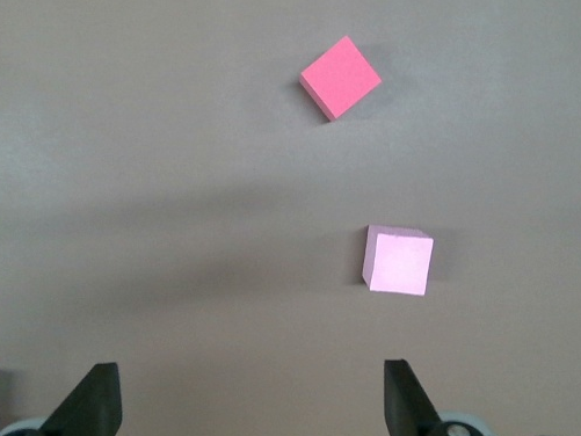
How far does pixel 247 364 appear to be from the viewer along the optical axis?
1.855 ft

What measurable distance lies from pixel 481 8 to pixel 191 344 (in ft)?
1.717

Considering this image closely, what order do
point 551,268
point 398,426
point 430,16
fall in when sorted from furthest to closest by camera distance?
point 551,268 > point 430,16 > point 398,426

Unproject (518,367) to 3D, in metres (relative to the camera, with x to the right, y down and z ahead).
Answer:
(0.282, 0.184, 0.561)

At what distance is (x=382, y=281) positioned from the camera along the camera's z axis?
1.588 ft

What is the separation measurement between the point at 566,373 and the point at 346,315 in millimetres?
283

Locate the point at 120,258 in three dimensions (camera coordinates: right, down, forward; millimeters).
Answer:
(-209, 49, 547)

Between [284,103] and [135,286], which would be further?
[135,286]

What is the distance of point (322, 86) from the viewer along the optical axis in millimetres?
453

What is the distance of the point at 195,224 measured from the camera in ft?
1.767

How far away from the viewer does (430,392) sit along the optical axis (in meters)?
0.568

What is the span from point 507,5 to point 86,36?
0.481 meters

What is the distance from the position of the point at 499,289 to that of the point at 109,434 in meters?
0.510

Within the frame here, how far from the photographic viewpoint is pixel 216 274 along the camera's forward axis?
1.797ft

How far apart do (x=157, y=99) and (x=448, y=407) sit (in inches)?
20.45

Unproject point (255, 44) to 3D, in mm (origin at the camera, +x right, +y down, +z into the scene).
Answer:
(-40, -199, 506)

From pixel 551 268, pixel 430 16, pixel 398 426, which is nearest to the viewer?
pixel 398 426

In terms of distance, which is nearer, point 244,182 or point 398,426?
point 398,426

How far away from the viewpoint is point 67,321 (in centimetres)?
56.1

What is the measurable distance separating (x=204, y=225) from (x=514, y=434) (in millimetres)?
468

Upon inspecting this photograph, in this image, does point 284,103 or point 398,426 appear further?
point 284,103

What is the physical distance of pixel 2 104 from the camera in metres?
0.521

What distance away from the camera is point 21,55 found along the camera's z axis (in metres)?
0.512
